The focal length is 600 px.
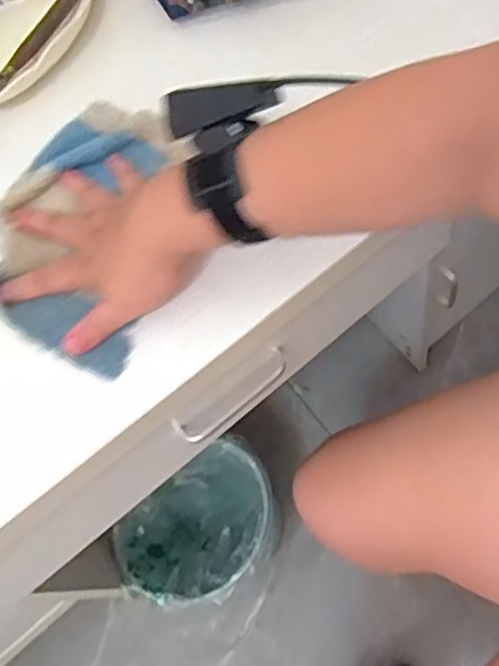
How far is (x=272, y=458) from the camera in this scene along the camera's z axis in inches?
44.38

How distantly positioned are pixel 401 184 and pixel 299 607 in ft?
3.026

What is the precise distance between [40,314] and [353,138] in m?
0.258

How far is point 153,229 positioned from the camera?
375mm

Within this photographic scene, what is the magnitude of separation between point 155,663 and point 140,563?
25.6 centimetres

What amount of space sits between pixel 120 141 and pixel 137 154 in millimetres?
17

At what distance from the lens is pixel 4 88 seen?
0.511 metres

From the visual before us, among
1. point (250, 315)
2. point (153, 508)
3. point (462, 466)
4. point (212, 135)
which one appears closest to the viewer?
point (212, 135)

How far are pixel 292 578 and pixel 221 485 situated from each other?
0.203m

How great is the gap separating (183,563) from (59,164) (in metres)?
0.607

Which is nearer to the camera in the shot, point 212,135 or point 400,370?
point 212,135

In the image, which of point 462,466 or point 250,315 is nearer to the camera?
point 250,315

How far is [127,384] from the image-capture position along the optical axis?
1.378 ft

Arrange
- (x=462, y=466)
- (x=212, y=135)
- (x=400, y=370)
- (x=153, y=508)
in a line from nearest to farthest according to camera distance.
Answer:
(x=212, y=135) < (x=462, y=466) < (x=153, y=508) < (x=400, y=370)

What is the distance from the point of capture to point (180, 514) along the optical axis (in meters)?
0.979

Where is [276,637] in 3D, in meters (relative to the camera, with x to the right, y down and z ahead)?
(0.056, 0.468, 1.050)

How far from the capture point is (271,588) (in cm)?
106.9

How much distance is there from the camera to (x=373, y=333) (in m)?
1.144

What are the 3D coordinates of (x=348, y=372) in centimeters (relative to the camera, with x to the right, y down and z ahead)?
(19.2, 6.6, 113.4)

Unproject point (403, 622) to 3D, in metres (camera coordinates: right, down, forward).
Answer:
(0.260, 0.458, 1.033)

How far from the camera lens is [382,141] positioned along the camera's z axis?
284 mm

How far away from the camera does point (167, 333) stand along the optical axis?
1.387 feet
